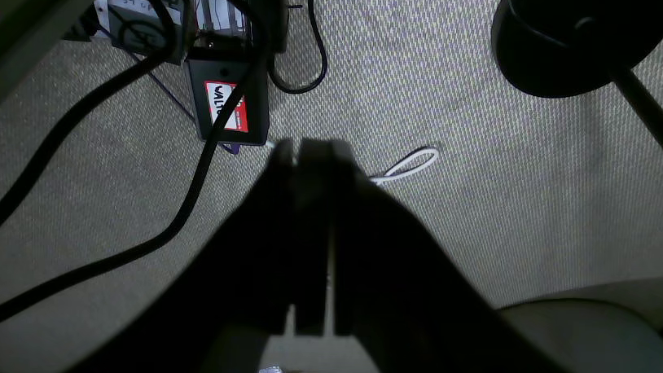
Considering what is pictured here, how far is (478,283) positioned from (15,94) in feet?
3.149

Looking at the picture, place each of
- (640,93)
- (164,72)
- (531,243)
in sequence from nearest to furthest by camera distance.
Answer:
(640,93) → (164,72) → (531,243)

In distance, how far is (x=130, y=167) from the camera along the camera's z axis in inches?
29.67

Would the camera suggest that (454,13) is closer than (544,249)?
Yes

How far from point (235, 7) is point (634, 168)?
687 millimetres

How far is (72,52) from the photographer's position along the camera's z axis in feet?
1.990

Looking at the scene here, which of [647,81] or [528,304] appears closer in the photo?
[647,81]

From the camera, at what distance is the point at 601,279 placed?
101.9cm

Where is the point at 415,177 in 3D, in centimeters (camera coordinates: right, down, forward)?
(14.5, -1.3, 77.7)

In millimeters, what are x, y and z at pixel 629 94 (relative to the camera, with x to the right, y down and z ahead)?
(301, -93, 464)

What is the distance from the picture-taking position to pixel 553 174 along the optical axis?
0.773m

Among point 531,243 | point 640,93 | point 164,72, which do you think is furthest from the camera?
point 531,243

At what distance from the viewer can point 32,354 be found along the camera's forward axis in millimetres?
1299

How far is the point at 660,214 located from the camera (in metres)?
0.850

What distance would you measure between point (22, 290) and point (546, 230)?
1.194 metres

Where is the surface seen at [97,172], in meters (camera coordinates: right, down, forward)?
(-0.405, -0.024, 0.763)

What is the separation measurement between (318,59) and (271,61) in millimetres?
63

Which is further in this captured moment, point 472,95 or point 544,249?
point 544,249

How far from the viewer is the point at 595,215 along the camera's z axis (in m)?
0.854

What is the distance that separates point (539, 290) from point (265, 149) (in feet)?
2.437

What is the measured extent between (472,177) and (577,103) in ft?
0.623

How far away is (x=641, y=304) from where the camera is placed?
110.0 centimetres

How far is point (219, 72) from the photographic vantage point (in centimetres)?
54.8
